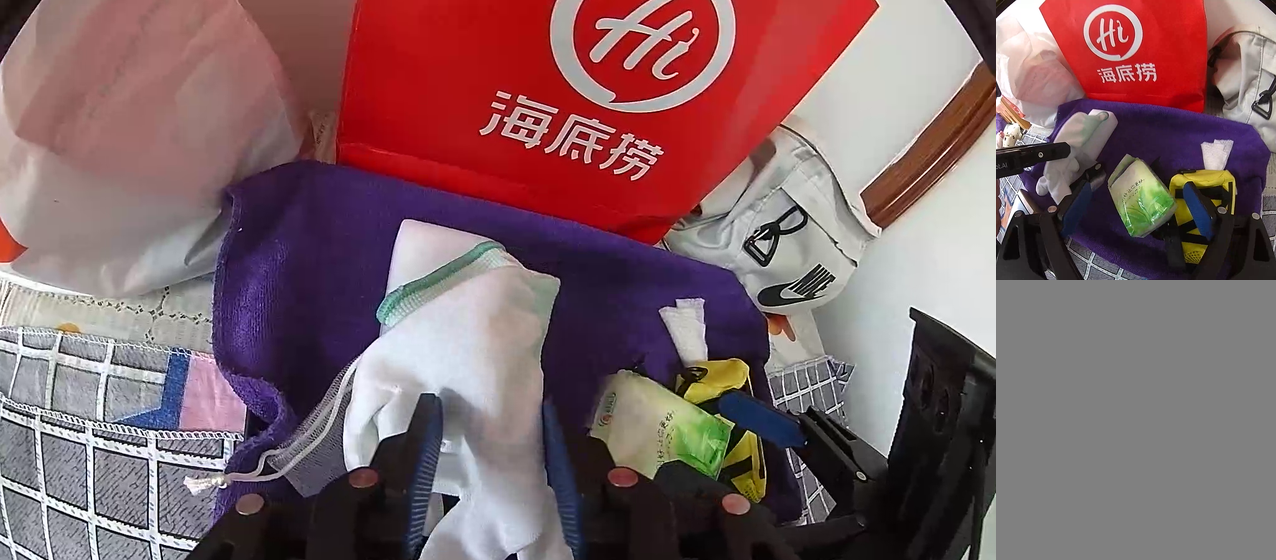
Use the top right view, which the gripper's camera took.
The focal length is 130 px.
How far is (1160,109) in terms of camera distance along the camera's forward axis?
0.194 meters

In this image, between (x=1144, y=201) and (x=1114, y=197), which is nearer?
(x=1144, y=201)

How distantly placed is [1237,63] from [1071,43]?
246 mm

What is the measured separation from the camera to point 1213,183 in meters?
0.104

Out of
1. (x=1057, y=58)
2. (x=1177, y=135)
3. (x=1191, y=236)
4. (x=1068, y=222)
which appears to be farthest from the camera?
(x=1057, y=58)

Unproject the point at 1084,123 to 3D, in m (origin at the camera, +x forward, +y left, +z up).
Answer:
(0.170, 0.070, 0.022)

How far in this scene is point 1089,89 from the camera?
235mm

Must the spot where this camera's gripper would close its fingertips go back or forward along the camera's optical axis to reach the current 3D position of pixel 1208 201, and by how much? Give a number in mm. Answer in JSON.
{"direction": "back", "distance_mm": 54}

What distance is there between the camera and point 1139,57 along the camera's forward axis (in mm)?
146

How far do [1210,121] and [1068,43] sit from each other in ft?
0.820

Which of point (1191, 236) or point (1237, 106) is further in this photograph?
point (1237, 106)

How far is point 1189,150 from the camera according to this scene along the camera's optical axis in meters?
0.176

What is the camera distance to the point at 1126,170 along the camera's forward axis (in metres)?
0.146

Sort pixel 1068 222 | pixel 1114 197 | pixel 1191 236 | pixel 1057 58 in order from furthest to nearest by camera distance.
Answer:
1. pixel 1057 58
2. pixel 1114 197
3. pixel 1191 236
4. pixel 1068 222

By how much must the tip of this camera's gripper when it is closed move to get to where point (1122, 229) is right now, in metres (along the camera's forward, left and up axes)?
(0.007, 0.019, -0.065)

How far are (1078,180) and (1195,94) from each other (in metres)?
0.205

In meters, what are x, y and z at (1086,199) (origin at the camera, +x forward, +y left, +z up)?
(0.092, 0.039, -0.046)

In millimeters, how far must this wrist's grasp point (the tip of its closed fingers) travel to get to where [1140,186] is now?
5

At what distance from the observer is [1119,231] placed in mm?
133

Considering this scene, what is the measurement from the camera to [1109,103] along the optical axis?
230 millimetres

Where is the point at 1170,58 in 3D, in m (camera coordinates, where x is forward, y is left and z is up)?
(0.134, -0.041, 0.098)

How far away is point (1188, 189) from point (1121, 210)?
0.069 metres

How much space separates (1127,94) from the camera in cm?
20.8

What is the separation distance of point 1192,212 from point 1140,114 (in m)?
0.161

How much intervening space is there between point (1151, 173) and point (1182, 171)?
33 mm

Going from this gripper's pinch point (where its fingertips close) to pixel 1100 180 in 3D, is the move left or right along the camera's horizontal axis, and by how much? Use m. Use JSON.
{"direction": "left", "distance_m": 0.052}

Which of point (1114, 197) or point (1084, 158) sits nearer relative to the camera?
point (1114, 197)
